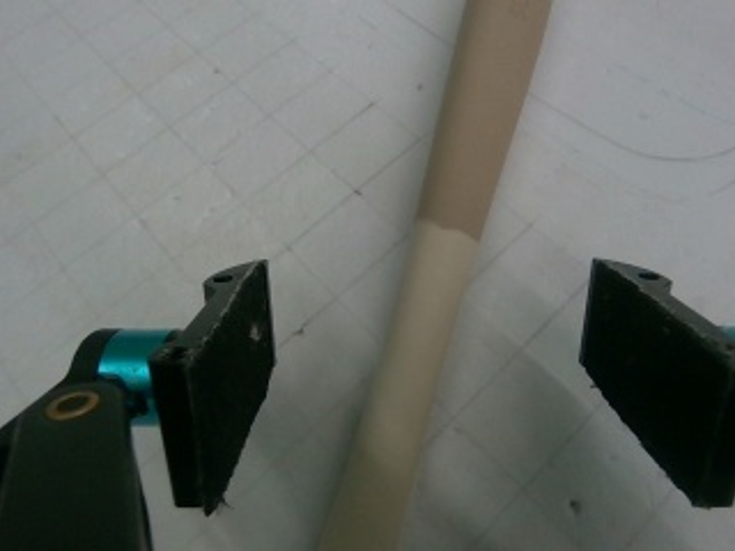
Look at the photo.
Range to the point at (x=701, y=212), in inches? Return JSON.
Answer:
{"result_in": 4.7}
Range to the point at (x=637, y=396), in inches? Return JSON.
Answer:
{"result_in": 3.1}
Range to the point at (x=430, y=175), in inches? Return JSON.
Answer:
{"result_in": 5.1}
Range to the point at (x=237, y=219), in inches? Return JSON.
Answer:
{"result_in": 5.3}
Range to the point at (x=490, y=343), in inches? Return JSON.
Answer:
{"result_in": 4.4}
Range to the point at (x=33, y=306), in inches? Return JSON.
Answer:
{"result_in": 5.1}
